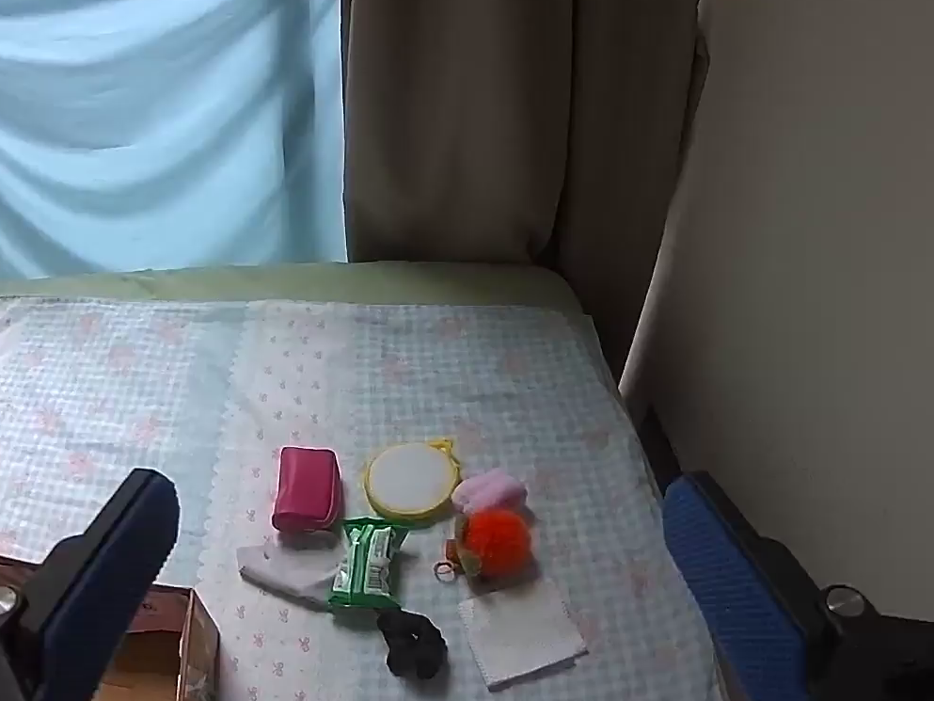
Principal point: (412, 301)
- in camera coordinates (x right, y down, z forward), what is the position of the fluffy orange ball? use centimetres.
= 8.0, 22.3, 54.3
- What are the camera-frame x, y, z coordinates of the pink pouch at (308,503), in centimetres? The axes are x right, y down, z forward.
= -11.7, 20.6, 60.1
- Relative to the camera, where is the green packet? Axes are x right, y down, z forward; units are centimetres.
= -5.6, 26.9, 53.0
